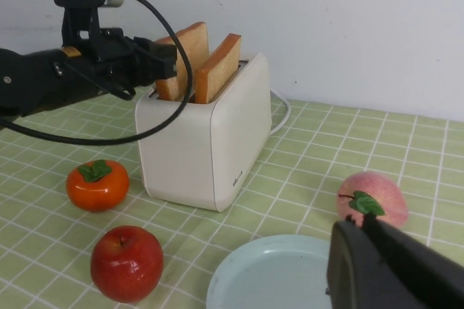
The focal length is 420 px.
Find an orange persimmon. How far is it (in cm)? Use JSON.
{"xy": [98, 181], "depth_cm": 59.0}
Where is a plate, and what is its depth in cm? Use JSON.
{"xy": [270, 276], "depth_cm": 47.9}
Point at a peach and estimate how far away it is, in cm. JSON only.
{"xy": [367, 181], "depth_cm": 49.5}
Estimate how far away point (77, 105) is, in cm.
96.7
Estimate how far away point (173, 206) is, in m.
0.609
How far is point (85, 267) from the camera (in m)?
0.530
